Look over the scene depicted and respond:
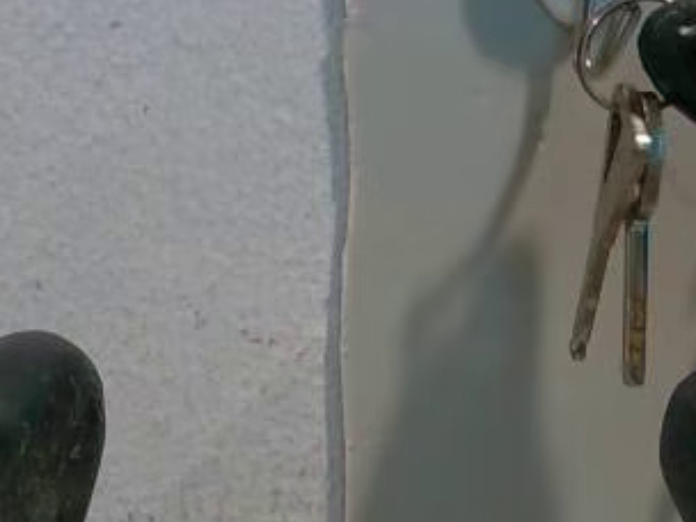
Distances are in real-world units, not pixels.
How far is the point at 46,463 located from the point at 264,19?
0.420 ft

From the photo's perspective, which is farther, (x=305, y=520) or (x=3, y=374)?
(x=305, y=520)

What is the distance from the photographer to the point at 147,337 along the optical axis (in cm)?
19.6

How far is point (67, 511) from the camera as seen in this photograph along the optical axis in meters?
0.09

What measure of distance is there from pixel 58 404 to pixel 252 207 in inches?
4.46

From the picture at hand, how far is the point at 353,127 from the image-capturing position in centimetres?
19.7

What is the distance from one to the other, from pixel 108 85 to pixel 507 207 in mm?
89

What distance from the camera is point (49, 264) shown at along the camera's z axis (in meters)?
0.19

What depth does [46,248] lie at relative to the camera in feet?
0.62

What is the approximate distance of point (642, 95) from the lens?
190mm

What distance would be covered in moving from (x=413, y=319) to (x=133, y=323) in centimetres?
6.1

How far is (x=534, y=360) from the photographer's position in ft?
0.70

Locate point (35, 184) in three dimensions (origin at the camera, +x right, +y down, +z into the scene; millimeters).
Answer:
(-63, -16, 186)

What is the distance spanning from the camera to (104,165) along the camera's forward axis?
7.41 inches

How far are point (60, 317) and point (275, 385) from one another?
4.9cm

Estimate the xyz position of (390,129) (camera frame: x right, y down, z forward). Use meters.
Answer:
(0.009, -0.028, 0.198)

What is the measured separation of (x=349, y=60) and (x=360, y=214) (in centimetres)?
3.2

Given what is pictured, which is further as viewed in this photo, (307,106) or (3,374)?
(307,106)

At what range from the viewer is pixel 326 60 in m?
0.19

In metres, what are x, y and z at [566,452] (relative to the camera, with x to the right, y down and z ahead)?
(0.052, 0.046, 0.218)

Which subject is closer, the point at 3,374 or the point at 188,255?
the point at 3,374
